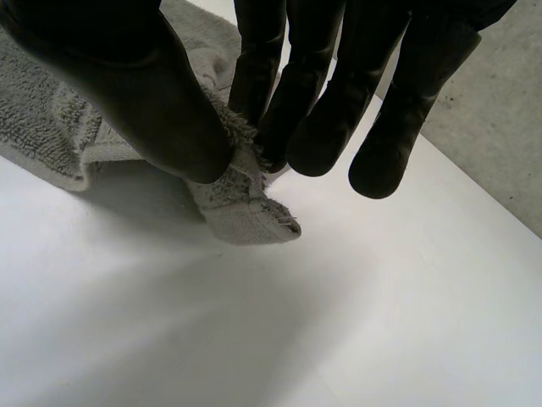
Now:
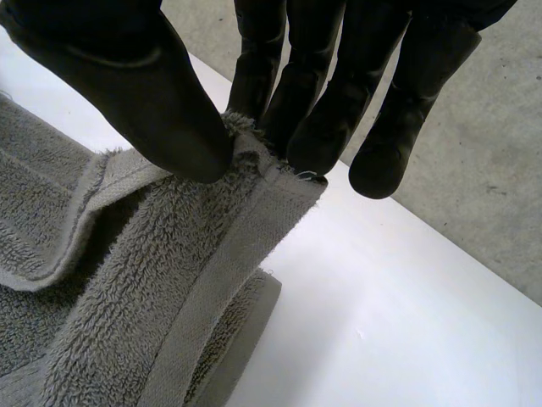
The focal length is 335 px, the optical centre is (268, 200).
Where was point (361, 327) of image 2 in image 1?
[422, 253]
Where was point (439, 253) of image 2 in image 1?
[502, 221]
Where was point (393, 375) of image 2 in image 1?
[450, 294]
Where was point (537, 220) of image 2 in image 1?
out of view
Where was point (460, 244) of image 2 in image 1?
[524, 220]
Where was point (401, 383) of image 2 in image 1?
[457, 302]
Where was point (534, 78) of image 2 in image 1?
out of view
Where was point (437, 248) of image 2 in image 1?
[500, 216]
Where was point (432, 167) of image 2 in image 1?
[507, 138]
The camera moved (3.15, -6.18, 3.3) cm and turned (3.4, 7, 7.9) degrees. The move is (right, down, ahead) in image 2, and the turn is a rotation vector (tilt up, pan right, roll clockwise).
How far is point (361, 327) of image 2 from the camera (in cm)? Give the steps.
In image 1: (422, 253)
Lens distortion: small
Without the rotation = (422, 253) rotated by (-3.4, -7, -7.9) degrees = (383, 252)
Shift in y = 252 - 327 = -75 px
Pixels from centre = 252 - 200 = 52 px
Depth = (focal length * move down - pixels from centre * move ahead) / shift = (335 * (-6.18) - 52 * 3.3) / (-75) = (-2070.3 - 171.6) / (-75) = -2241.9 / (-75) = 29.9 cm
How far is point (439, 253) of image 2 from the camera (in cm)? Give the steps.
In image 1: (502, 221)
Lens distortion: small
Without the rotation = (502, 221) rotated by (-3.4, -7, -7.9) degrees = (448, 211)
Shift in y = 211 - 253 = -42 px
Pixels from centre = 211 - 200 = 11 px
Depth = (focal length * move down - pixels from centre * move ahead) / shift = (335 * (-6.18) - 11 * 3.3) / (-42) = (-2070.3 - 36.3) / (-42) = -2106.6 / (-42) = 50.2 cm
